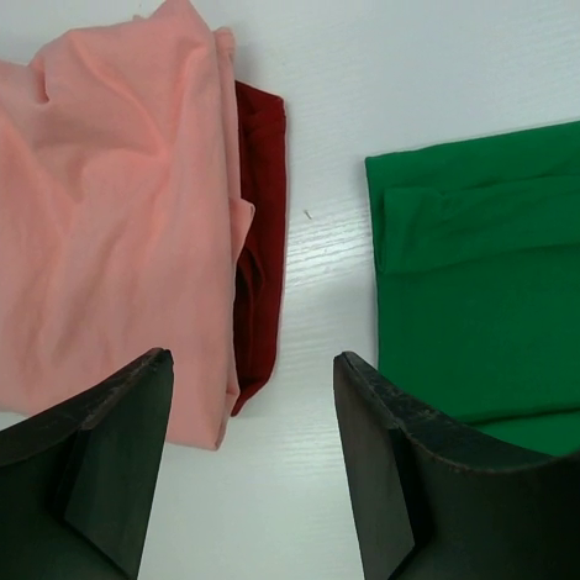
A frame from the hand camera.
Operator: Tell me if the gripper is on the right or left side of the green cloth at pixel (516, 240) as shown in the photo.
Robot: left
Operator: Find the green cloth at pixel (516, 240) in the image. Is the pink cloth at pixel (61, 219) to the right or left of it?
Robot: left
